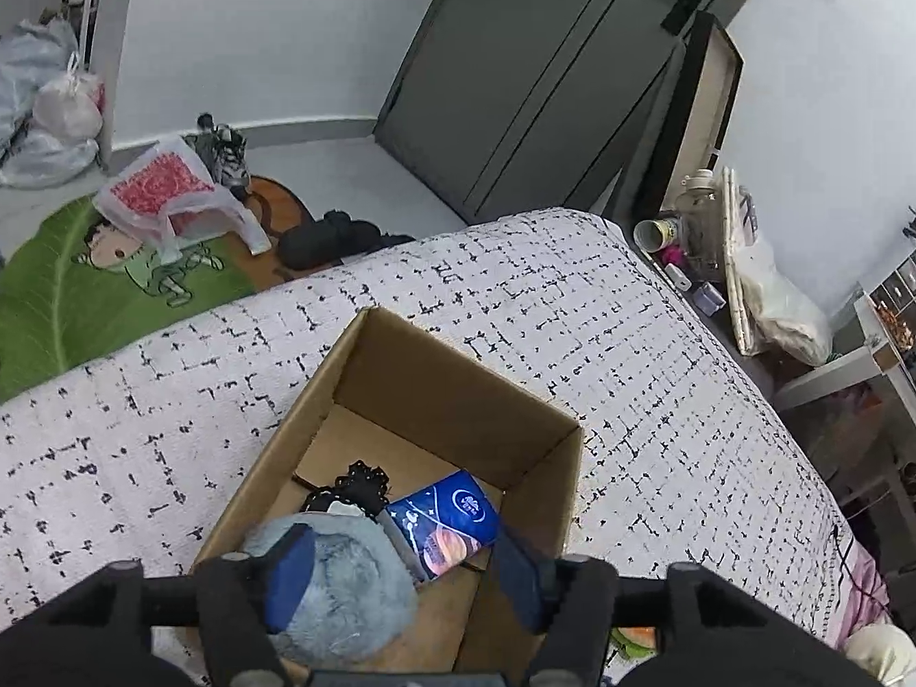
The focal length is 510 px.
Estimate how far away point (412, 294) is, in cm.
45.5
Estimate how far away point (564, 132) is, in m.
1.176
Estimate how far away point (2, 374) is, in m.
0.672
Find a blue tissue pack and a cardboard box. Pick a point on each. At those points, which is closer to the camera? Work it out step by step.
Blue tissue pack: at (448, 520), depth ~ 30.8 cm
Cardboard box: at (395, 399), depth ~ 34.4 cm
Comparison: 30.8 < 34.4
Answer: blue tissue pack
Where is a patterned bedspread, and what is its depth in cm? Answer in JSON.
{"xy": [121, 458], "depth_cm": 27.4}
